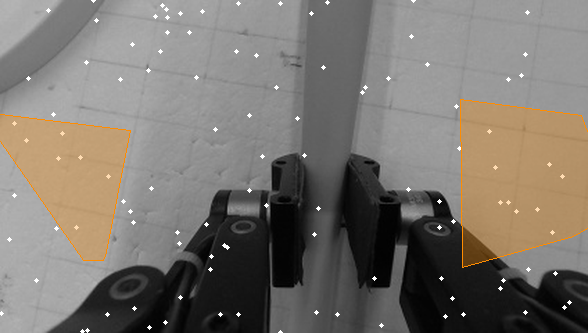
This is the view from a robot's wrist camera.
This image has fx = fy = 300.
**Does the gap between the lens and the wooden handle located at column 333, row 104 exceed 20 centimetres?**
no

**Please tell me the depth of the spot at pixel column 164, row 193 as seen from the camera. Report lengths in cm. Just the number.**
11.4

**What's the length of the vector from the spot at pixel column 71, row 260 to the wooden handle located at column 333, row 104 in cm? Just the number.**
11.4

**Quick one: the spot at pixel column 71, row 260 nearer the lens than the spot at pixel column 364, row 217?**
no

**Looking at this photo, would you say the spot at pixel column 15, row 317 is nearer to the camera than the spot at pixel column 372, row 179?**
no

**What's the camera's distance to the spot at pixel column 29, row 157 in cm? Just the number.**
11.8

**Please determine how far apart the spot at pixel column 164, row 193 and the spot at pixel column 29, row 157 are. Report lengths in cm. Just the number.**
5.7

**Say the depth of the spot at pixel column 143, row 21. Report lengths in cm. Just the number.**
11.8

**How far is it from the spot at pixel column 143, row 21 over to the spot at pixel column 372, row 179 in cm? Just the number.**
10.8

